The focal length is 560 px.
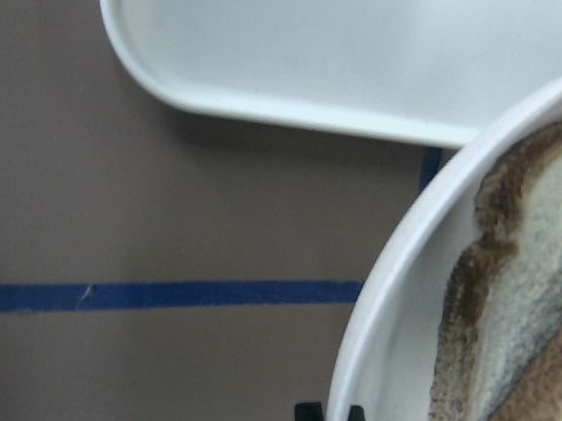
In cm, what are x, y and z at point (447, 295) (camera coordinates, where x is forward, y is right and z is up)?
(17.0, 5.1, -2.6)

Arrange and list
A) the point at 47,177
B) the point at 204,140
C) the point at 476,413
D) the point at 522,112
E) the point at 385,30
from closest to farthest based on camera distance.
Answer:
1. the point at 522,112
2. the point at 476,413
3. the point at 47,177
4. the point at 204,140
5. the point at 385,30

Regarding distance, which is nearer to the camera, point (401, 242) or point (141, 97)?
point (401, 242)

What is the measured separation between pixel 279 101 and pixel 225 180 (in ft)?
0.129

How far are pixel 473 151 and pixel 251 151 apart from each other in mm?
105

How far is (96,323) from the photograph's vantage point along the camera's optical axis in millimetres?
216

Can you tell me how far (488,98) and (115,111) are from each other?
0.574 feet

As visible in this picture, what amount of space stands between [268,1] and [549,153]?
0.124 metres

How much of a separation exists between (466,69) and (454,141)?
1.36 inches

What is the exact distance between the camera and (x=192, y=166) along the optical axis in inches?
8.76

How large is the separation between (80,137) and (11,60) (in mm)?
33

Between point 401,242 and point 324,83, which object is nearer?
point 401,242

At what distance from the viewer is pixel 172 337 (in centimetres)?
22.9

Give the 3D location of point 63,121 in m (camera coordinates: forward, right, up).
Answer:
(0.203, -0.077, 0.031)

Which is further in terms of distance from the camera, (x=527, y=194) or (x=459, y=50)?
(x=459, y=50)

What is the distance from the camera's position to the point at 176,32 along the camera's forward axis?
0.213m

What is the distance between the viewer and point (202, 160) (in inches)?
8.81

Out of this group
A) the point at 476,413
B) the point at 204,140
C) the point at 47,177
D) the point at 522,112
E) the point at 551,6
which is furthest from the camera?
the point at 551,6

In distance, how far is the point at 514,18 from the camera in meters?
0.275

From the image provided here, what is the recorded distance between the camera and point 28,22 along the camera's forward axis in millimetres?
194

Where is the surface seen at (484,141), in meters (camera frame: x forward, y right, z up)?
(0.146, 0.053, 0.018)

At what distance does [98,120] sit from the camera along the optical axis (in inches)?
8.15

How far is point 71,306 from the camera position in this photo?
212mm
